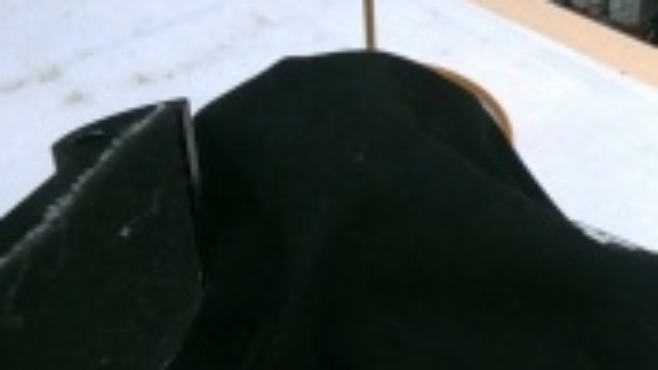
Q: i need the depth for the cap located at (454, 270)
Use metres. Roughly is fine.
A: That's 0.16 m.
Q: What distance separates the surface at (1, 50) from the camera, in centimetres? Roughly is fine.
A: About 58 cm from the camera.
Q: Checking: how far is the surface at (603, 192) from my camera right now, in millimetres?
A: Around 420 mm.
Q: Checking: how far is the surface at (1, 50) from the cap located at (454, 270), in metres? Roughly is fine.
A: It comes to 0.49 m.
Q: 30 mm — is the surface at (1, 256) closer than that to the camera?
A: No.
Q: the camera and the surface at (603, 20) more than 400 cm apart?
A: No.
